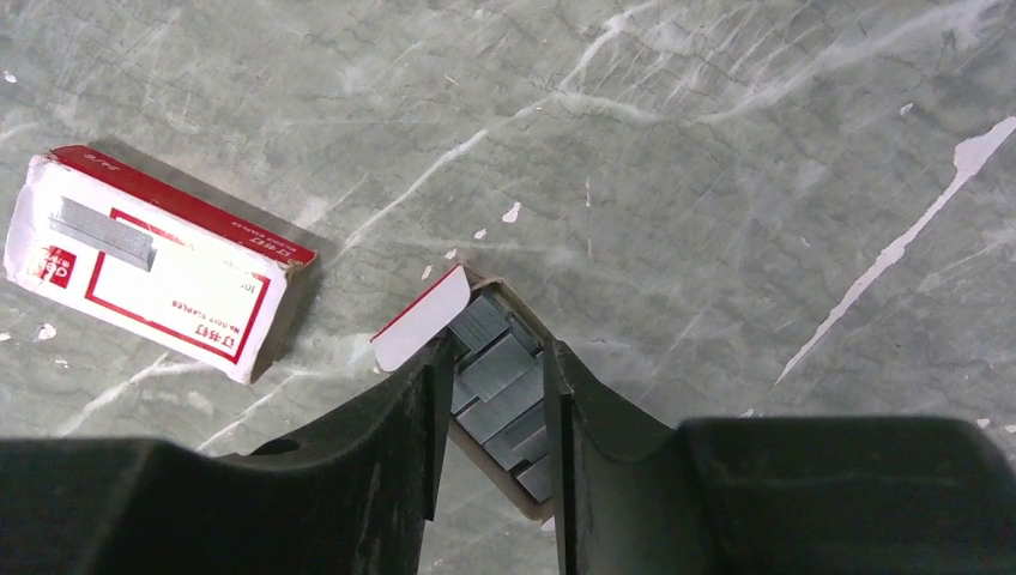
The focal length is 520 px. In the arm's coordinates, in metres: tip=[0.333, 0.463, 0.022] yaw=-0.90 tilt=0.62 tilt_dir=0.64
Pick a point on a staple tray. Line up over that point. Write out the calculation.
Staple tray: pixel (497, 388)
Going straight down, the gripper lands at: (497, 345)
Error right in the picture ≈ 0.000 m
Error up in the picture ≈ -0.014 m
Picture right, in the arm's axes = (cos(yaw), sin(yaw)) = (cos(-0.90), sin(-0.90)) = (0.622, -0.783)
Picture up, in the arm's axes = (-sin(yaw), cos(yaw)) = (0.783, 0.622)
Move = error right × picture right + error up × picture up = 0.000 × (0.622, -0.783) + (-0.014) × (0.783, 0.622) = (-0.011, -0.009) m
New position = tip + move = (0.333, 0.463) + (-0.011, -0.009) = (0.322, 0.454) m
Distance to move = √((-0.011)² + (-0.009)²) = 0.014 m
Already lined up (within 0.02 m)? 0.014 < 0.02, so yes
